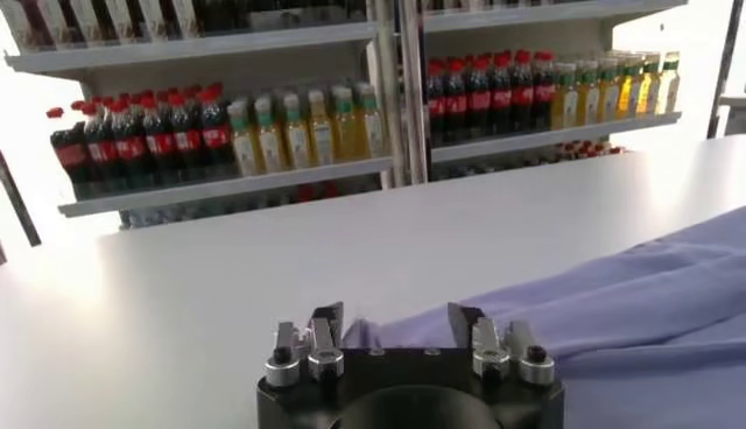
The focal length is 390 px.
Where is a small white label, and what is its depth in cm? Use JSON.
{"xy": [268, 139], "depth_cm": 104.4}
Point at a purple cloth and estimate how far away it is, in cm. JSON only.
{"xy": [635, 317], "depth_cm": 26.1}
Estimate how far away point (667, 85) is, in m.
1.222
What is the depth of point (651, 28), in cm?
133.5
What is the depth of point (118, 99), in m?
1.060
